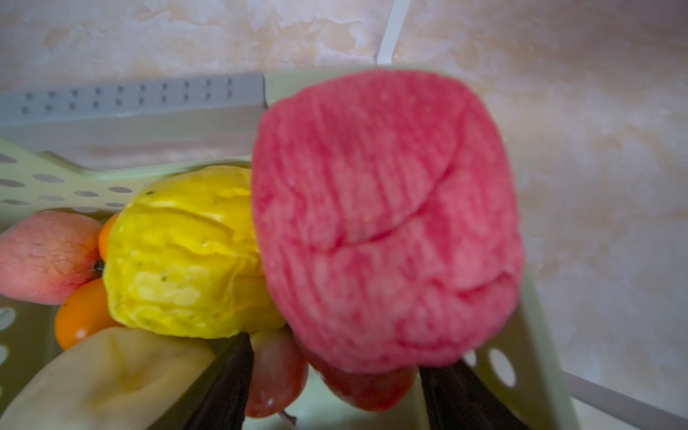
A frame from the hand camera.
### How far is the fingertip position from the red fruit at [280, 366] (mm)? No need to be exact. Just the number.
20

### How should I move, left or right, to get my gripper in line with the green basket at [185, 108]?
left

### How far in front of the tool tip does the green basket sit along the gripper's axis, ignoring sideways offset (mm)? No need to be exact. Just the number.
21

### wrist view, fingers at the green basket, up or down?
up

